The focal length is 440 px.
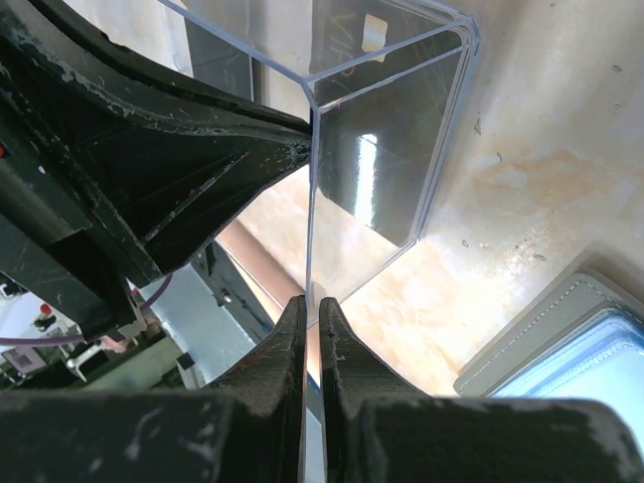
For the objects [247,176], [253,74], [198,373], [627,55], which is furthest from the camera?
[198,373]

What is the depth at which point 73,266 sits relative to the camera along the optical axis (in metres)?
0.120

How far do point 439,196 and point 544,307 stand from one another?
2.06 inches

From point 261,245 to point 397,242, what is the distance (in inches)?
6.41

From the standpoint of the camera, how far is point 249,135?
0.147 meters

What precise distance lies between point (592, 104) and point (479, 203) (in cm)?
4.8

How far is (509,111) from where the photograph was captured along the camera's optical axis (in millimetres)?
123

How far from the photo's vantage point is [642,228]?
0.363 ft

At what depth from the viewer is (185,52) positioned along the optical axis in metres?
0.257

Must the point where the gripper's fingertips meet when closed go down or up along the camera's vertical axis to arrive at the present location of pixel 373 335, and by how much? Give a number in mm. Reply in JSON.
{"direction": "down", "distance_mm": 33}

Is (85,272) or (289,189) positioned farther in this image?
(289,189)

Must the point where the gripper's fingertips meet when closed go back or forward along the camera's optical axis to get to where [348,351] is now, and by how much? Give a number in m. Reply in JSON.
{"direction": "back", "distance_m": 0.054}

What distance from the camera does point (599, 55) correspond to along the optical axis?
3.94 inches

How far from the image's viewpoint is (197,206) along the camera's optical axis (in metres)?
0.152

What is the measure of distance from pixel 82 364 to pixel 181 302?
301.8 centimetres

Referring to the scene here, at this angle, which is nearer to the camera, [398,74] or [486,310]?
[398,74]

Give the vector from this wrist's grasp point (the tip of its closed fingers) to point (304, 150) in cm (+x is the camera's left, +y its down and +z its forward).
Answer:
(0.5, -5.7, 2.2)

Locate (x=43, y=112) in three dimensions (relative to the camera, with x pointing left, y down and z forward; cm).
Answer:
(5.9, -2.7, 9.3)

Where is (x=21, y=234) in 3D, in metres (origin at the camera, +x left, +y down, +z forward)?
(0.066, -0.001, 0.096)

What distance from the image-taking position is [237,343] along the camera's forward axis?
48.8 cm

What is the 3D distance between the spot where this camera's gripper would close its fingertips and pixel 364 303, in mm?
97

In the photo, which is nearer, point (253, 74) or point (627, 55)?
point (627, 55)

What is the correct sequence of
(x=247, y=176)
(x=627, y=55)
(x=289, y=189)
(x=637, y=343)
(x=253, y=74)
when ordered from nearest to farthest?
(x=627, y=55)
(x=637, y=343)
(x=247, y=176)
(x=253, y=74)
(x=289, y=189)

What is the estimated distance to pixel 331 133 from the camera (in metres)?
0.112

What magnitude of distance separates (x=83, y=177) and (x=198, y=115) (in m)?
0.038

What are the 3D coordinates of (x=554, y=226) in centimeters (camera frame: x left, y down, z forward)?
(-7.0, -0.4, 13.0)

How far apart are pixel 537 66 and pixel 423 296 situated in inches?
4.37
